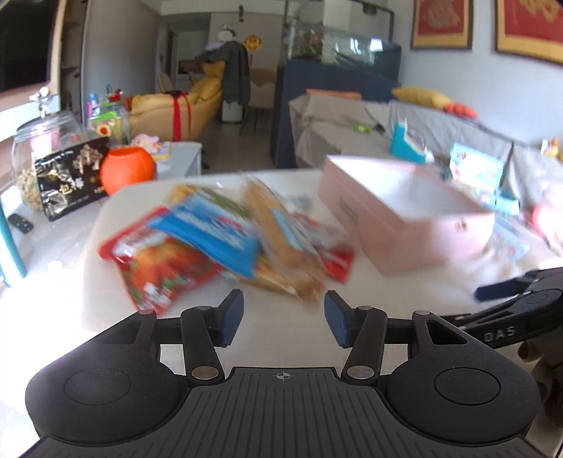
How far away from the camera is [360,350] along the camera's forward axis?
0.233 feet

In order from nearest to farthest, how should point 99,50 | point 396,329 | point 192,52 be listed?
point 396,329
point 99,50
point 192,52

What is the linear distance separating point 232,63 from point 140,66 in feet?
10.248

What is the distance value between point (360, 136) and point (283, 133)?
76.5cm

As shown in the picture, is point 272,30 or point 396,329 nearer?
point 396,329

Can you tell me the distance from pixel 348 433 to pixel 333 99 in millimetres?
1932

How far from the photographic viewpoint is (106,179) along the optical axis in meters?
0.539

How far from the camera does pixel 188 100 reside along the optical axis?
1.601 metres

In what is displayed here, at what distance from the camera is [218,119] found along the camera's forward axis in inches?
154.67

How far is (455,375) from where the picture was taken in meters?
0.051

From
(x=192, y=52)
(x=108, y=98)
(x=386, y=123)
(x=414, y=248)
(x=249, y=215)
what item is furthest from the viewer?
(x=192, y=52)

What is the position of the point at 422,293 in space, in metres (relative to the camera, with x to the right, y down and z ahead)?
(0.148, 0.064, 0.248)

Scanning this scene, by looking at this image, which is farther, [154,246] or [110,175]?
[110,175]

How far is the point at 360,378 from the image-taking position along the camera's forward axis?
59mm

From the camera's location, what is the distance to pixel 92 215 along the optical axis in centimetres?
52.8

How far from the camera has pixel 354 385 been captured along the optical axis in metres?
0.057

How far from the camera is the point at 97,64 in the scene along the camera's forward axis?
6.744 feet

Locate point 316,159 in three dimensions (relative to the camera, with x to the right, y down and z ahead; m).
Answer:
(0.198, -0.434, 1.511)

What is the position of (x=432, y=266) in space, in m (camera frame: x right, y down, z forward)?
(0.186, 0.042, 0.288)

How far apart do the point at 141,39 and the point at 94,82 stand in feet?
5.252

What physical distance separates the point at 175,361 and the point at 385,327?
0.491ft

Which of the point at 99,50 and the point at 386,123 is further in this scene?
the point at 99,50

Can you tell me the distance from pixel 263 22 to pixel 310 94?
12.656 ft
